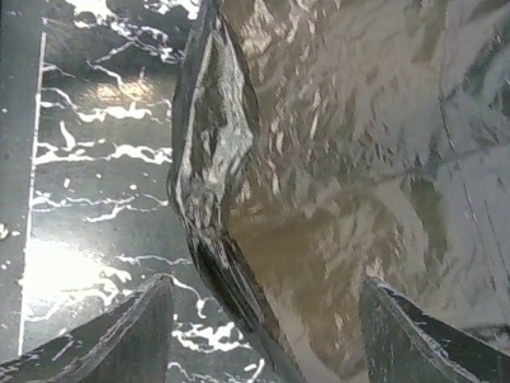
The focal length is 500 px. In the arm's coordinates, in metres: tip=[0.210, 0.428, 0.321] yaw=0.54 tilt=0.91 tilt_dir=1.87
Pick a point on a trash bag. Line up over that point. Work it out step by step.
Trash bag: pixel (425, 103)
Going straight down, the gripper lands at: (257, 283)
Gap right in the picture ≈ 0.064 m
Gap up in the picture ≈ 0.062 m
Picture right, in the arm's axes = (cos(yaw), sin(yaw)) = (cos(0.54), sin(0.54)) = (0.858, 0.514)
Picture up, in the arm's axes = (-sin(yaw), cos(yaw)) = (-0.514, 0.858)
Move = gap right × picture right + gap up × picture up = 0.064 × (0.858, 0.514) + 0.062 × (-0.514, 0.858) = (0.023, 0.086) m
Target = tip + move = (0.210, 0.428) + (0.023, 0.086) = (0.233, 0.514) m
Length of the move = √(0.023² + 0.086²) = 0.089 m
Lined up before moving (within 0.02 m)? 0.089 ≥ 0.02, so no
